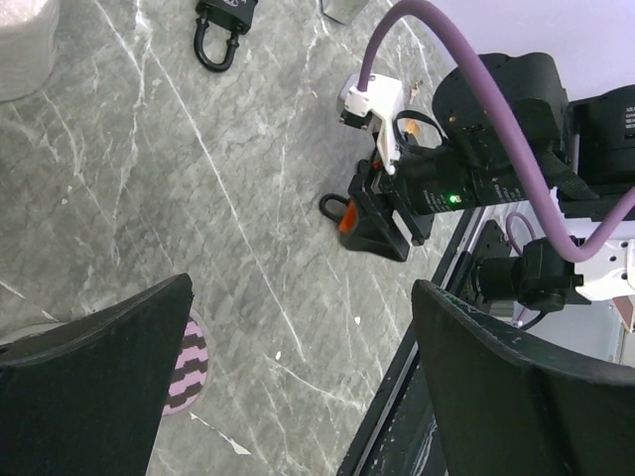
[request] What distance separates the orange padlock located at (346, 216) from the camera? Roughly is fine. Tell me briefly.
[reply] Around 0.43 metres.
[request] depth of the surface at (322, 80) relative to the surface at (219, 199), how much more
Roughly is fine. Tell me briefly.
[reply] by 0.09 metres
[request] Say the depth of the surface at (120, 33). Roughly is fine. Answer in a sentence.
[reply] I'd estimate 0.33 metres.
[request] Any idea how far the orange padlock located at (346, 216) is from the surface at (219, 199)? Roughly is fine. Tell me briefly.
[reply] Around 0.14 metres, point to point.
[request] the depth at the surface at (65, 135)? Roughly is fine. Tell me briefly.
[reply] Around 0.30 metres.
